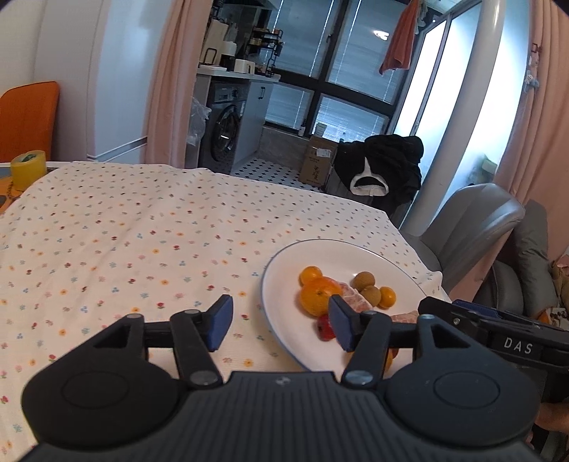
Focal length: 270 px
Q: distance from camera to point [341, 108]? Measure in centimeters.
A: 247.4 cm
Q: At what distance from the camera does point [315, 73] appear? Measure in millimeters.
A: 2342 mm
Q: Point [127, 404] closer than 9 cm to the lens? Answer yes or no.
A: Yes
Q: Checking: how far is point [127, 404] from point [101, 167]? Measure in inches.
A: 20.3 in
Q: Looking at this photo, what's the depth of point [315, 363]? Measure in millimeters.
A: 218 mm
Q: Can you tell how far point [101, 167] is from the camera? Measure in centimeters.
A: 41.4 cm
